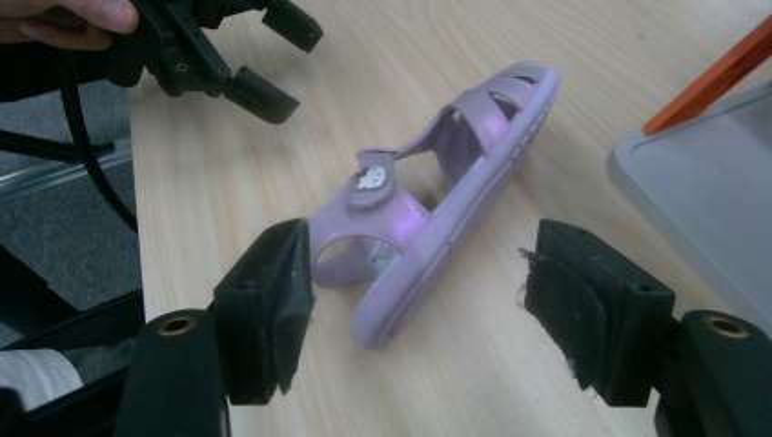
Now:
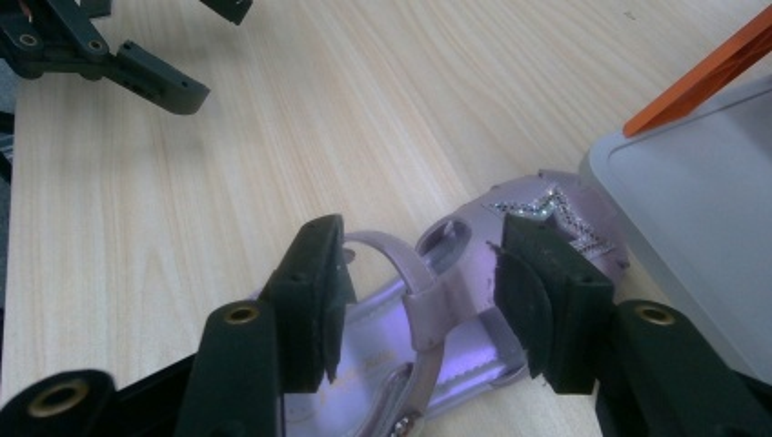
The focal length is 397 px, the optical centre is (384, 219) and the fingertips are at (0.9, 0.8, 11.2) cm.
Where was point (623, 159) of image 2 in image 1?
[644, 154]
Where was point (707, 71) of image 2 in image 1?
[711, 79]
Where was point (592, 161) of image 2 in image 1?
[619, 156]
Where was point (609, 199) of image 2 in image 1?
[635, 188]
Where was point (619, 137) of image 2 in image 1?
[640, 136]
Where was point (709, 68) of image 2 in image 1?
[712, 76]
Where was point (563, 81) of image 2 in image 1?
[587, 92]
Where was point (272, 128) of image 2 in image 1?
[343, 136]
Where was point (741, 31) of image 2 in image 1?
[739, 45]
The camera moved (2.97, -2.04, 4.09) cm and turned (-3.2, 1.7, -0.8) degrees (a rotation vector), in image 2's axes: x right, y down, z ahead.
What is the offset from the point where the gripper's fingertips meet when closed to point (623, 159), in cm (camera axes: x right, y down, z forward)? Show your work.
In image 1: (644, 154)
Lens distortion: small
Corrected for the turn = (644, 154) rotated by (3.2, -1.7, 0.8) degrees = (631, 136)
Parallax in y = 136 - 159 = -23 px
Pixels from centre = 136 - 219 = -83 px
Depth = (focal length × move down - pixels from centre × move ahead) / parallax = (397 × (-2.04) - (-83) × 4.09) / (-23) = (-809.88 - (-339.47)) / (-23) = -470.41 / (-23) = 20.5 cm
Right of the camera ≈ 12.5 cm
Down from the camera ≈ -3.2 cm
From the fingertips = (right, down, depth) - fingertips = (12.5, -3.2, 20.5) - (0.9, 0.8, 11.2) = (11.6, -4.0, 9.3) cm
Between the fingers? no
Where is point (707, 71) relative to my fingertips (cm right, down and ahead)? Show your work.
In image 1: (711, 79)
Lens distortion: small
Corrected for the turn = (711, 79) rotated by (3.2, -1.7, 0.8) degrees = (700, 62)
Parallax in y = 62 - 71 = -9 px, too small to triangulate
Depth ≈ 17.8 cm
Right of the camera ≈ 14.7 cm
Down from the camera ≈ -6.7 cm
From the fingertips = (right, down, depth) - fingertips = (14.7, -6.7, 17.8) - (0.9, 0.8, 11.2) = (13.8, -7.5, 6.6) cm
Between the fingers? no
